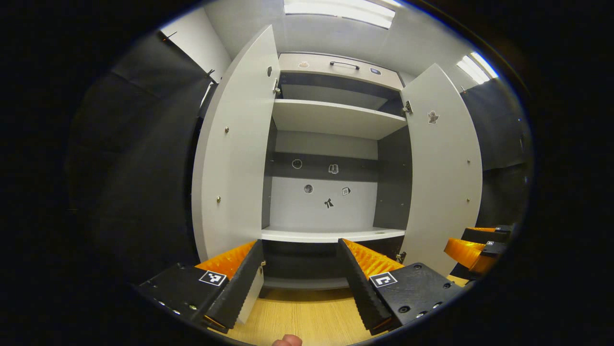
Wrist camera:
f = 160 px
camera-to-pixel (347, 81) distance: 0.418 m
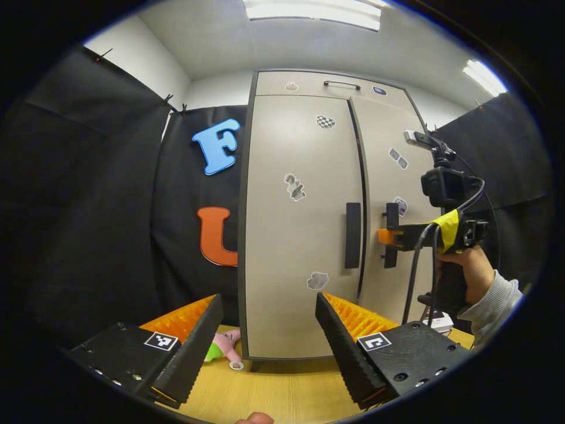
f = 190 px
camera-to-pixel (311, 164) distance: 0.365 m
